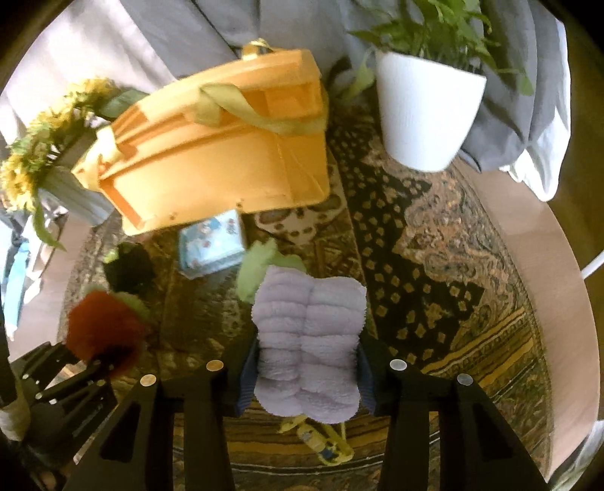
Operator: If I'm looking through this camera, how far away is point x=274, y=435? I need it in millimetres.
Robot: Roughly 143 millimetres from the viewpoint.
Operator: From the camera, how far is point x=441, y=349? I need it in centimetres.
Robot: Its depth is about 16.1 centimetres.
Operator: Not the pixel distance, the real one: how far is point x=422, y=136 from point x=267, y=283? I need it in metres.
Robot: 0.250 metres or so.
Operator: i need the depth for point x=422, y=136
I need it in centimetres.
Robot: Maybe 22.3 centimetres.
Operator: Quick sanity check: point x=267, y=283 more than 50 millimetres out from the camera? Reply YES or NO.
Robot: YES
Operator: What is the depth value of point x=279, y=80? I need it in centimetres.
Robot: It's 13.0 centimetres away.
